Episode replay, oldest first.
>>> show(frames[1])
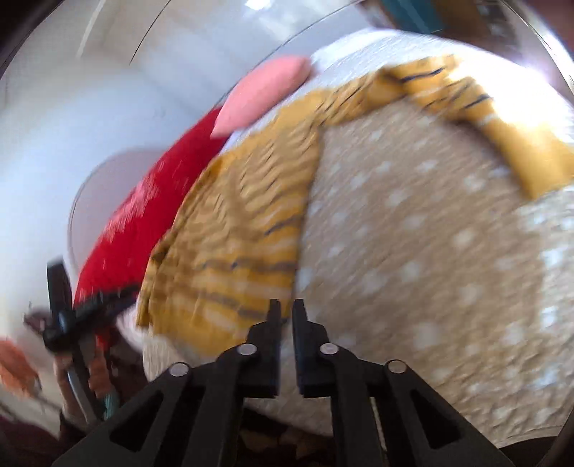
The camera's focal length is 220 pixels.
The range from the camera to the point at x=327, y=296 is 183 millimeters.
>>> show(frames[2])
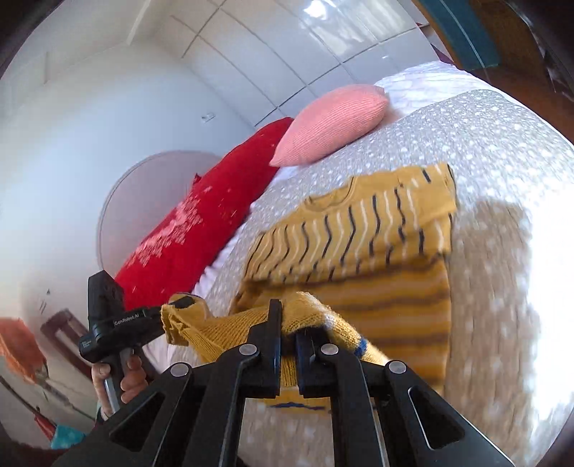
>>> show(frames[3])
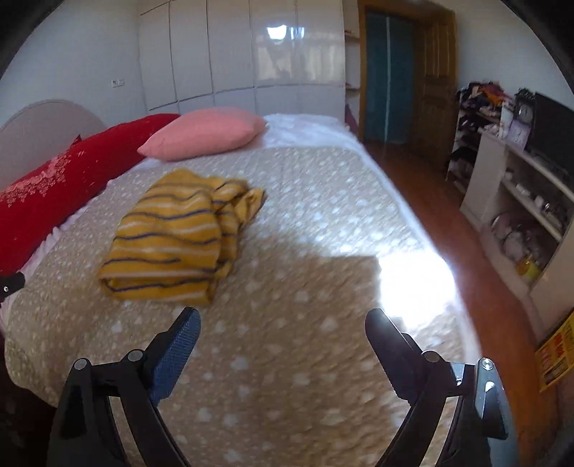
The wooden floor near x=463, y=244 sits 1061 millimeters from the camera.
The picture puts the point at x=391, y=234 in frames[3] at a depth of 300 millimeters.
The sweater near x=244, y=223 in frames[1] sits 296 millimeters from the camera.
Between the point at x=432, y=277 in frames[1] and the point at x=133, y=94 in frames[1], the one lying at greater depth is the point at x=133, y=94 in frames[1].
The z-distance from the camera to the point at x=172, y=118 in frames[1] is 1847 millimeters.
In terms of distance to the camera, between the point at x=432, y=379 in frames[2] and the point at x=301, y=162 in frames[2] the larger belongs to the point at x=301, y=162 in frames[2].
